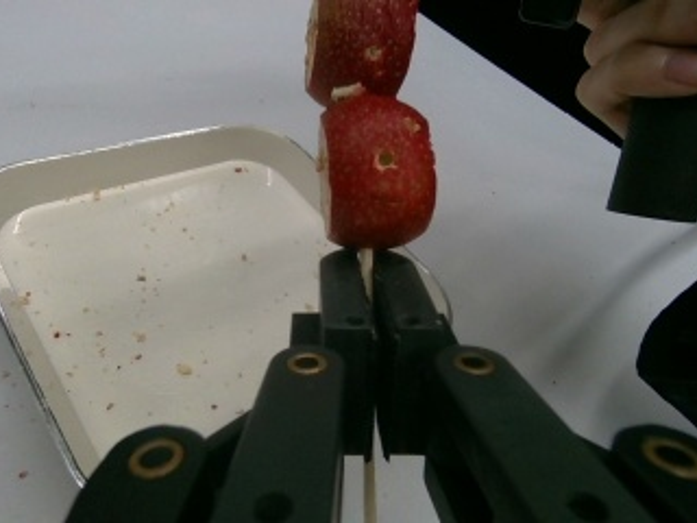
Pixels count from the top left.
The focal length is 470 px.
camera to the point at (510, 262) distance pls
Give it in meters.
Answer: 0.269 m
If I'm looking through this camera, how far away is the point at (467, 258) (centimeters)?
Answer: 25.9 cm
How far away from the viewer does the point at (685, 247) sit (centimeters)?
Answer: 34.6 cm
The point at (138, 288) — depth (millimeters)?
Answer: 173 mm
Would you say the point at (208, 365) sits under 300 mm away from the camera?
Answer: Yes
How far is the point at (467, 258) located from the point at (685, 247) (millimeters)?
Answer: 192 mm
